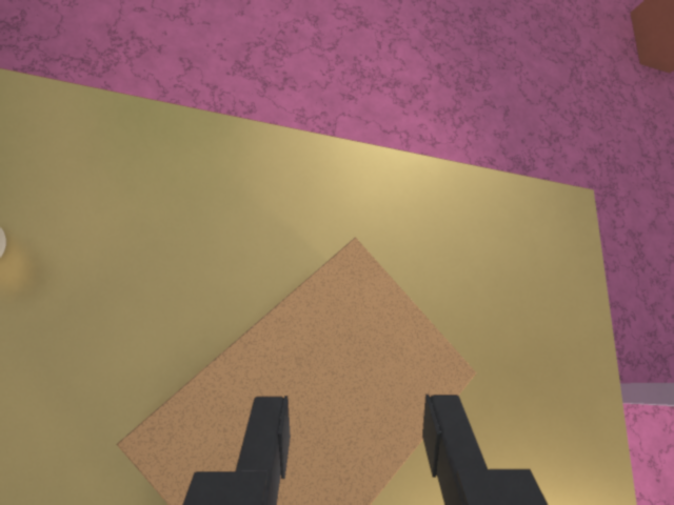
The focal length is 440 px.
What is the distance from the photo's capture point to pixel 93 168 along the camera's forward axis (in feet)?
1.06

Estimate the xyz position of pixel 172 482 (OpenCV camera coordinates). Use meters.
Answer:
(-0.084, 0.118, 0.224)

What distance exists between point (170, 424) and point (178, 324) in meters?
0.09

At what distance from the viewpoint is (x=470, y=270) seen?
15.26 inches

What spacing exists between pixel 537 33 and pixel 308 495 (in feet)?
7.12

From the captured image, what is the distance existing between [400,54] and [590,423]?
155.4 centimetres

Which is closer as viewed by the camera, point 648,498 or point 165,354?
point 165,354

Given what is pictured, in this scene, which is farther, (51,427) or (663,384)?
(663,384)

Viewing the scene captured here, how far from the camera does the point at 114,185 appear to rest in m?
0.32

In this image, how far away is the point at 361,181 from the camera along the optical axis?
0.38m

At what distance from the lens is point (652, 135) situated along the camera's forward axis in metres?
1.92

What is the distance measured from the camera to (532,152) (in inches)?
66.79

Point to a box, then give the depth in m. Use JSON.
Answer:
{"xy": [333, 383], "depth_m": 0.261}

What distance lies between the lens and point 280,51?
1502 millimetres

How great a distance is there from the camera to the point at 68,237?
0.999 feet

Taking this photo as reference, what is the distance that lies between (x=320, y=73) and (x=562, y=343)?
53.41 inches

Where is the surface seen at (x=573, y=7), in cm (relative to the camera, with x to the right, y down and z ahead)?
(108.9, -112.7, 201.8)

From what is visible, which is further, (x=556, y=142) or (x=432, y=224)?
(x=556, y=142)
